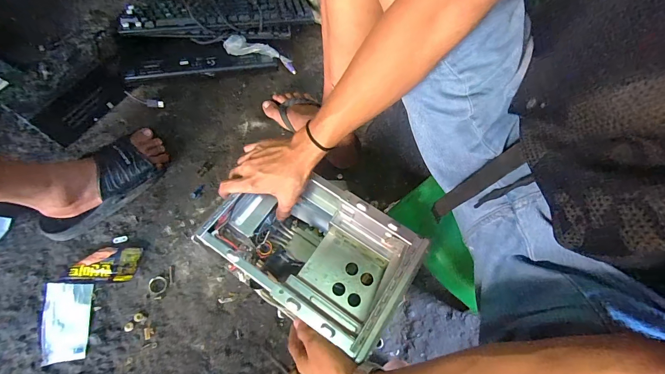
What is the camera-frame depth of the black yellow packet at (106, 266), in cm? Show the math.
Opposite edges: (60, 279), (143, 249)
Real size across the view ~ 16.3 cm
Size in the image = sqrt((143 - 60)**2 + (279 - 249)**2) = 88 px
Focal length ~ 330 px
Distance = focal length * real size / size in the image = 330 * 16.3 / 88 = 61.1 cm
